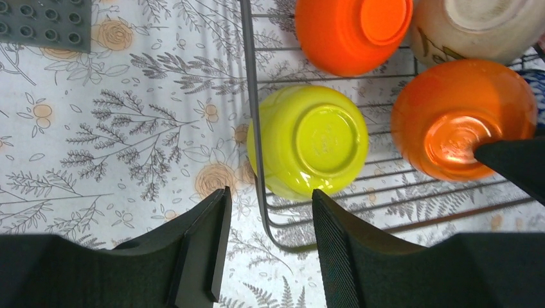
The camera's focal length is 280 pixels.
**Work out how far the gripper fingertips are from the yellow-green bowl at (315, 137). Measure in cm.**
8.7 centimetres, roughly.

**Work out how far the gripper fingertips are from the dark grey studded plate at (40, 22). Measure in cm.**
23.4 centimetres, roughly.

